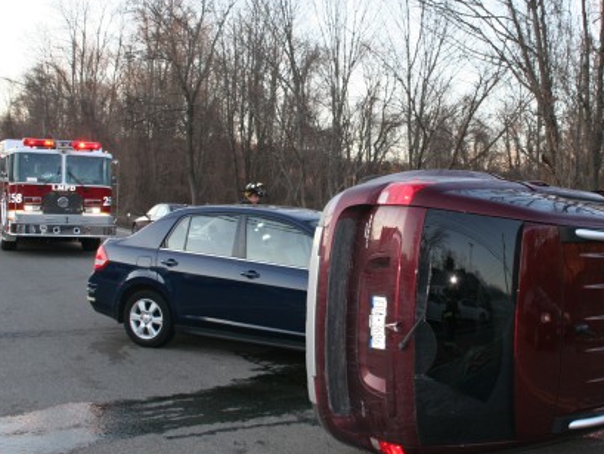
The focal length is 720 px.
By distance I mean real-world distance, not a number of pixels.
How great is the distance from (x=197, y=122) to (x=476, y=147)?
1942 cm

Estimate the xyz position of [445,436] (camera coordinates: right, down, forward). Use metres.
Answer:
(0.75, 1.10, 3.75)

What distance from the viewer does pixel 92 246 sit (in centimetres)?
1890

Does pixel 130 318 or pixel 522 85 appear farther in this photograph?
pixel 522 85

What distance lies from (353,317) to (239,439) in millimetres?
1516

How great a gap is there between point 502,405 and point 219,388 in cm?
317

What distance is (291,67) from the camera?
2592 cm

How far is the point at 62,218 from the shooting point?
1715cm

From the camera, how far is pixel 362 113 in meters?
25.7

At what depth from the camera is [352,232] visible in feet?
13.3

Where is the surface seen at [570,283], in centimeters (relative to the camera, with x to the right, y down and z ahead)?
(141, 30, 369)

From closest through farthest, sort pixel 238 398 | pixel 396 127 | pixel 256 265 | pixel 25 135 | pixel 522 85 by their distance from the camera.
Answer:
pixel 238 398 < pixel 256 265 < pixel 522 85 < pixel 396 127 < pixel 25 135

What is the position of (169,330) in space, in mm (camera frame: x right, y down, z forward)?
(-1371, 1070, 7607)

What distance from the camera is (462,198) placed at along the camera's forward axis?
375cm

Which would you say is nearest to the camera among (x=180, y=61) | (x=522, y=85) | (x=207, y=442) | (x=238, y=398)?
(x=207, y=442)

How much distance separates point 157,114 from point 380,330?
38764 millimetres

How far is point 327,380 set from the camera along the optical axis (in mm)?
4124

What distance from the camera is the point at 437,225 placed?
3.73 m

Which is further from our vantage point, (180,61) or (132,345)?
(180,61)

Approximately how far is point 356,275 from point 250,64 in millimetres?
28693

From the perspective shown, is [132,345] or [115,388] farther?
[132,345]

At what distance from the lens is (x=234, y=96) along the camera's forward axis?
119 feet

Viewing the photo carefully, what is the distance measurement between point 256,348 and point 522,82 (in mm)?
9105
